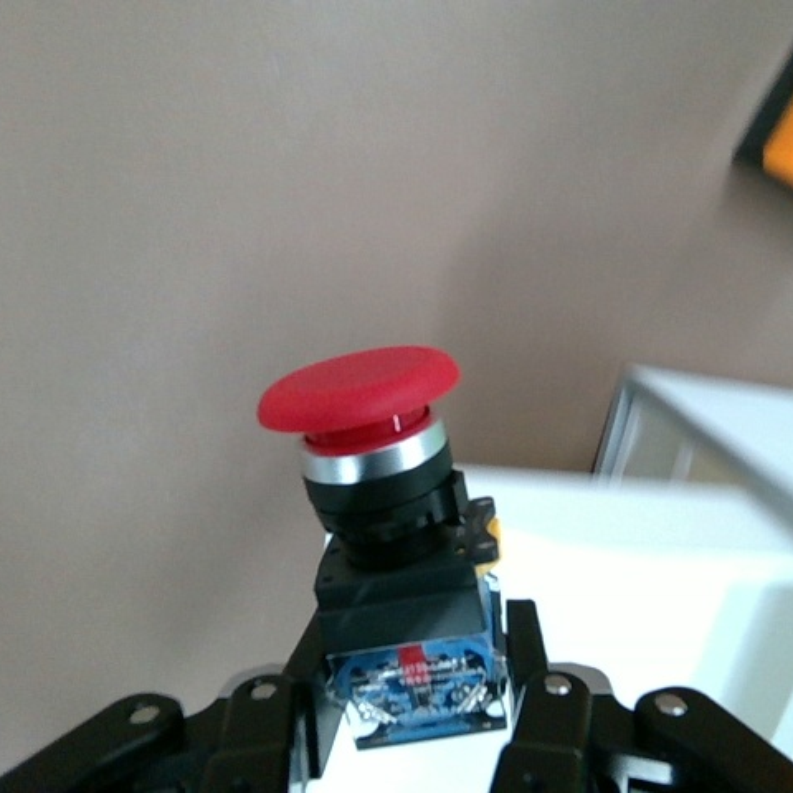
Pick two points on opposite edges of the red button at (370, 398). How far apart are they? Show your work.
Actual size ≈ 3.8 cm
Edge pixels: (265, 425), (459, 376)
Apparent size = sqrt((459 - 265)^2 + (425 - 376)^2) = 200 px
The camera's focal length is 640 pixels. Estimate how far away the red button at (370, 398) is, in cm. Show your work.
Distance from the camera = focal length * actual size / apparent size = 640 * 3.8 / 200 = 12.2 cm
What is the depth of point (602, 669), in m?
0.344
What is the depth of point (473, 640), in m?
0.126
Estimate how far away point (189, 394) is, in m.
0.372
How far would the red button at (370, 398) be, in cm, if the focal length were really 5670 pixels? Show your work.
Distance from the camera = focal length * actual size / apparent size = 5670 * 3.8 / 200 = 107.7 cm
